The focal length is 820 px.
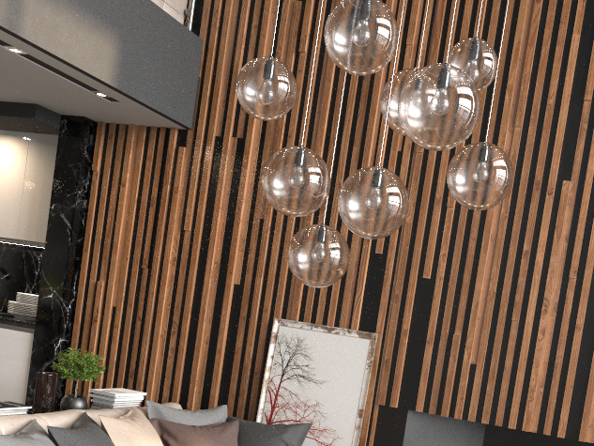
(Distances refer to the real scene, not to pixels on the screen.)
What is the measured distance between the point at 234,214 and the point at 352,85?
3.78 feet

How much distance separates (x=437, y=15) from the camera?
17.7 feet

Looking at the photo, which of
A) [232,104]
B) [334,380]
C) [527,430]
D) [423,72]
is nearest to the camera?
[423,72]

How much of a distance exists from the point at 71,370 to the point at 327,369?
156 cm

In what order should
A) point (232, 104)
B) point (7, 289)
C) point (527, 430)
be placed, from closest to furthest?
1. point (527, 430)
2. point (232, 104)
3. point (7, 289)

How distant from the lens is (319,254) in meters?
3.06

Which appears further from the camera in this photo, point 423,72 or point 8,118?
point 8,118

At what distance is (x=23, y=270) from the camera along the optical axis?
6.97 m

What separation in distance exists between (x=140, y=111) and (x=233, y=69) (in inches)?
27.3

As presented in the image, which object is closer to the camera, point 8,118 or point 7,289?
point 8,118

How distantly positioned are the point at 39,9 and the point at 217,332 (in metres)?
2.23

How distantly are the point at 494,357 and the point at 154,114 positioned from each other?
2.71 m

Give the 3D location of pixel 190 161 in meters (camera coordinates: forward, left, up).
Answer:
(5.95, 0.73, 0.41)

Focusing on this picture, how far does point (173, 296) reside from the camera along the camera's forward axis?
584cm

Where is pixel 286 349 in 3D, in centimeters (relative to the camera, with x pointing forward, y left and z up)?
(539, 7, -83)

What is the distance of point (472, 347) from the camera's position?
4.95m

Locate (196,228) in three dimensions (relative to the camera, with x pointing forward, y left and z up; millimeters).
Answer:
(5815, 685, -49)

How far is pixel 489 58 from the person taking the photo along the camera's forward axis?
2.67 meters

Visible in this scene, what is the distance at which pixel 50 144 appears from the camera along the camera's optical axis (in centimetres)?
651

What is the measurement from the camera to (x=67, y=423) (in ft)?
13.8

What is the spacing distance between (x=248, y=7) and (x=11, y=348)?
9.66 ft

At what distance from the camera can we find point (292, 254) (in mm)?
3115

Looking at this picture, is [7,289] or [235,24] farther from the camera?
[7,289]
